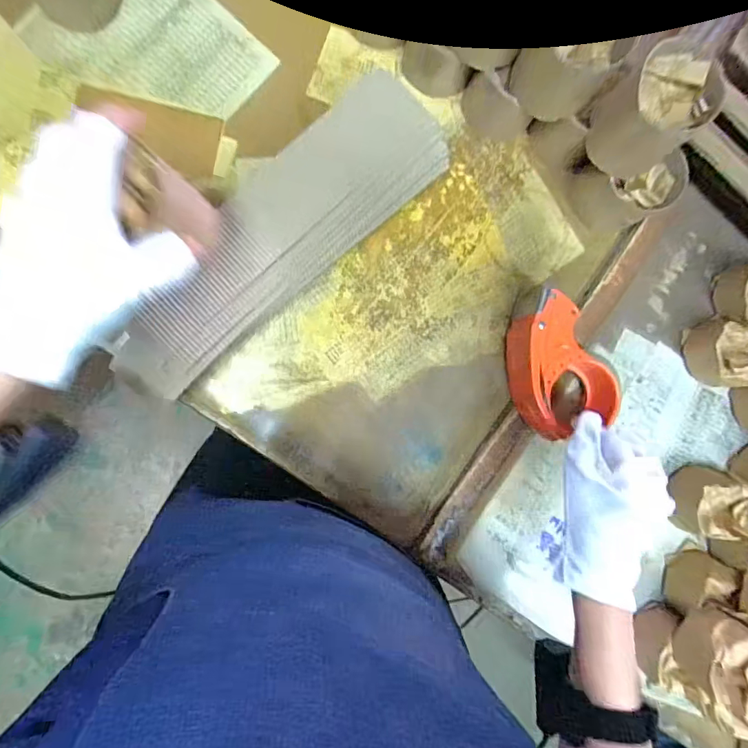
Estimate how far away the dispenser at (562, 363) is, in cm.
48.0
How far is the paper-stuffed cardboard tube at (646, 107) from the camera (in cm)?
41.2
